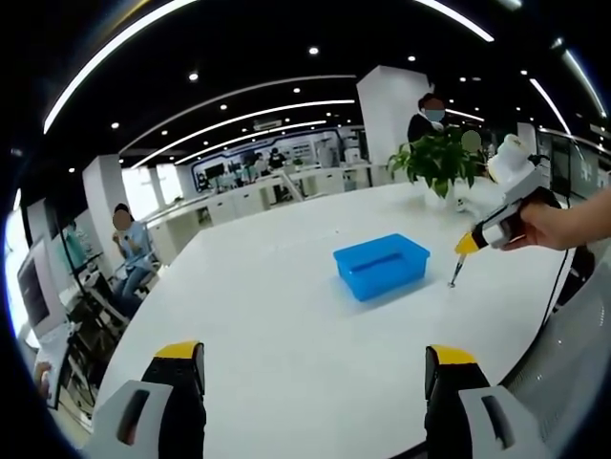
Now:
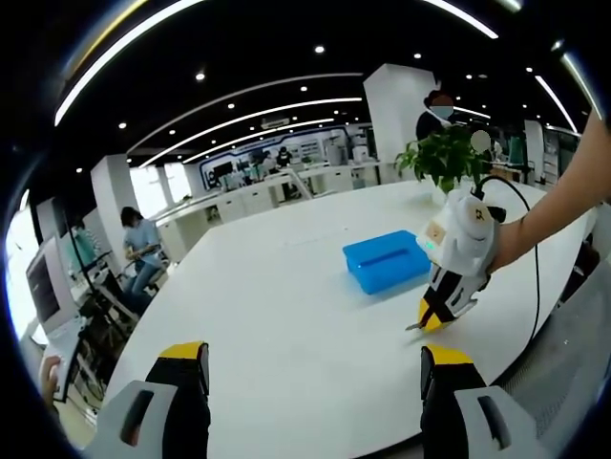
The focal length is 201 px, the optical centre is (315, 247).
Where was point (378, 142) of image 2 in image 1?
[370, 144]
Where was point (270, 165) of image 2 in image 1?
[262, 167]
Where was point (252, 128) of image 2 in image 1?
[244, 130]
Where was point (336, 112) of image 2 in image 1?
[329, 114]
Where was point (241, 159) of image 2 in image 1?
[232, 160]
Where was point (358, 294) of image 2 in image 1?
[350, 300]
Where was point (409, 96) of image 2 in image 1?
[402, 98]
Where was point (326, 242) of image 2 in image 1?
[317, 245]
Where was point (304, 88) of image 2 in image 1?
[297, 90]
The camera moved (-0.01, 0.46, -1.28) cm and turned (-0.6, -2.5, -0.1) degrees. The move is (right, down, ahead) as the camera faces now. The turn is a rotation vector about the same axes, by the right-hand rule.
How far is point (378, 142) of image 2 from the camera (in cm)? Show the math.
Match in image 1: (370, 144)
Lens distortion: too large to triangulate
Depth by eye ≈ 339.8 cm
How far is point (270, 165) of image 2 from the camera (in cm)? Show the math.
Match in image 1: (262, 167)
Lens distortion: too large to triangulate
Depth by eye ≈ 495.7 cm
